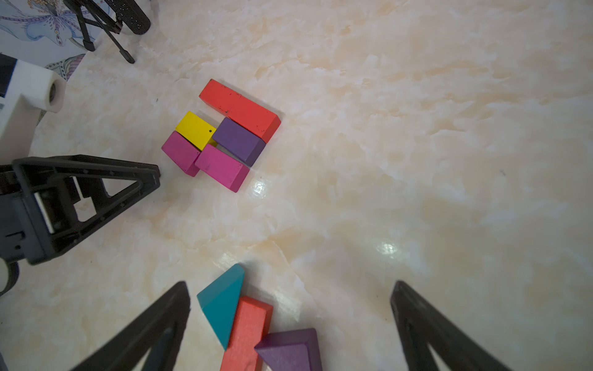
Would a 0.07 meters slot accommodate the purple brick located at (233,137) widthwise? Answer yes or no.
Answer:
yes
Checking: how far is the purple brick located at (233,137) from the magenta brick located at (215,163), in metres?
Answer:
Approximately 0.034 meters.
